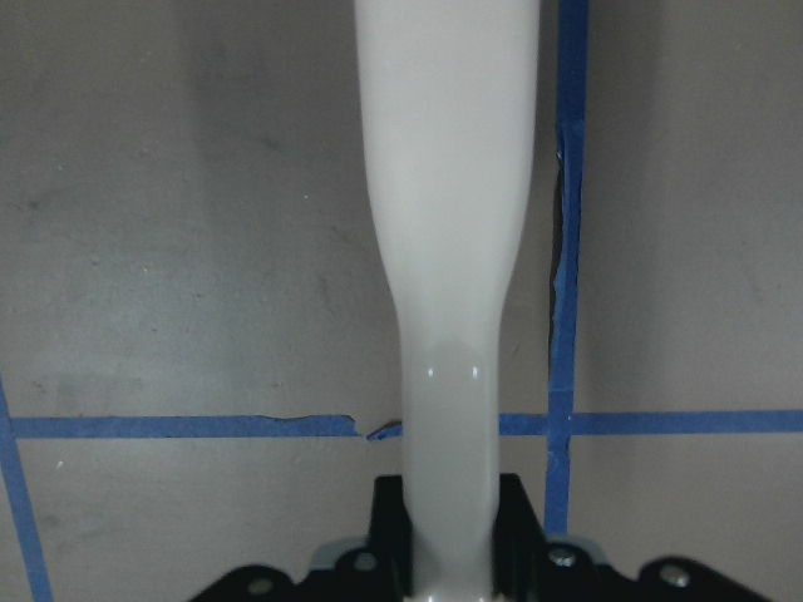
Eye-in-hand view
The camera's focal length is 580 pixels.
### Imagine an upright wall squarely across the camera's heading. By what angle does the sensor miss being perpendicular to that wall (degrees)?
around 16°

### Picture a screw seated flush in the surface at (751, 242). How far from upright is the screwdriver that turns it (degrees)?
around 0°

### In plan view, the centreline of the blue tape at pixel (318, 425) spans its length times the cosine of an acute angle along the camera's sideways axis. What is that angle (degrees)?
around 2°

